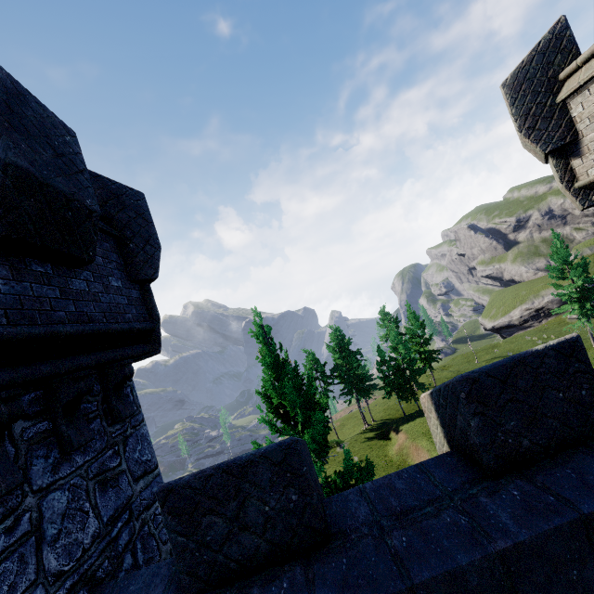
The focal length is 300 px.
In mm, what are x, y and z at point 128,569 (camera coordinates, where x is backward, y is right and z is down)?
(-3750, -2127, 3439)

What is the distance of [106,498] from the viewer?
3771 mm

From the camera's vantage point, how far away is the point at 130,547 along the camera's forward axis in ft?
12.8

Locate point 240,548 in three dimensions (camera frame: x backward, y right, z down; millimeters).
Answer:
(-2658, -503, 2255)

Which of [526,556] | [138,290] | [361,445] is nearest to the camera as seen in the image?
[526,556]

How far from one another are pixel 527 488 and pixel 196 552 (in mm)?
2950

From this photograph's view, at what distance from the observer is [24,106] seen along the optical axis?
3.09 meters

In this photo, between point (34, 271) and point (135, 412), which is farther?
point (135, 412)

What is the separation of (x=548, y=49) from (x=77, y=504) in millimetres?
10647

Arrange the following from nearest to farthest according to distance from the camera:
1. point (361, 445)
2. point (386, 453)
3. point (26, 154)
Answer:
point (26, 154) → point (386, 453) → point (361, 445)

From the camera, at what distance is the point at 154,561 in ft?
14.0

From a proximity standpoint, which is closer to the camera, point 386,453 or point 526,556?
point 526,556

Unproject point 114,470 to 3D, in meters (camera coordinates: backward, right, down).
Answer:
(-4.08, -2.50, 2.38)

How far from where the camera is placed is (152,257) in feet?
18.5

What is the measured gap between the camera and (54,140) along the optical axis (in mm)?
3420

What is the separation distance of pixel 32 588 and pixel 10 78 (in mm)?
4850

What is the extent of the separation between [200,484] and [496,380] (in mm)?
2945

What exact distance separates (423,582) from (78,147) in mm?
5807

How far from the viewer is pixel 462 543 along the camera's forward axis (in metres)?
2.27

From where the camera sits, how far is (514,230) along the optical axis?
78125 mm

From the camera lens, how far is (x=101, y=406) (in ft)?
13.9

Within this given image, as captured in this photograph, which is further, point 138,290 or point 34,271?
point 138,290

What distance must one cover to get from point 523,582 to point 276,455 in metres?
2.01
